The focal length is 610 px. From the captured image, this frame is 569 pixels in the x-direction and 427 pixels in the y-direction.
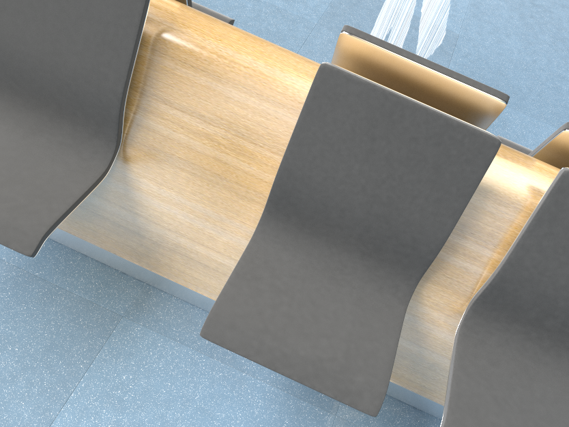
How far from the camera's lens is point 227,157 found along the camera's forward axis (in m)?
1.75

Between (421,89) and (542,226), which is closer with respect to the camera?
(542,226)

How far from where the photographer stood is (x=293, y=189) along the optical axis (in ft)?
5.46

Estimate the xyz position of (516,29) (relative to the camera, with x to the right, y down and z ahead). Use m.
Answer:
(1.43, -1.13, 3.68)

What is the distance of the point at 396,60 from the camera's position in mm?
1629

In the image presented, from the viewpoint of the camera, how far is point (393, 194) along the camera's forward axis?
5.21ft

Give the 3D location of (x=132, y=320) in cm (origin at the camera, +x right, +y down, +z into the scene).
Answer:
(-48, 34, 193)

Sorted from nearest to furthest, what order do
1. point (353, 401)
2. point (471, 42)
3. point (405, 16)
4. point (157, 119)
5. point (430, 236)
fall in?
point (353, 401), point (430, 236), point (157, 119), point (405, 16), point (471, 42)

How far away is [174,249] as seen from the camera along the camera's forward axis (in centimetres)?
194

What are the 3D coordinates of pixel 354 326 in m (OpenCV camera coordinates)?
(0.19, 0.31, 1.64)

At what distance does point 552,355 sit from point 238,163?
1052 mm

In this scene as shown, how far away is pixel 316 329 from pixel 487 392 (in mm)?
487

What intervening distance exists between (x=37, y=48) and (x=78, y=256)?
698mm

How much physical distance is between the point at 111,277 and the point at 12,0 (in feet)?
2.90

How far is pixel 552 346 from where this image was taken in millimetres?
1704

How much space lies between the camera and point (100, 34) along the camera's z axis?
5.27 ft

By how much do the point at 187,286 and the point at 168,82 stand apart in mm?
674

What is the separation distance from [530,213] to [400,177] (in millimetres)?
365

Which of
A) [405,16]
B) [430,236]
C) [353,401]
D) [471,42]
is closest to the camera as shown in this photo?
[353,401]

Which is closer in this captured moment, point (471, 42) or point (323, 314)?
point (323, 314)

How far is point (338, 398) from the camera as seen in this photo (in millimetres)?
1514

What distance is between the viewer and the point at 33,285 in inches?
76.0

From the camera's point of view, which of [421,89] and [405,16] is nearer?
[421,89]
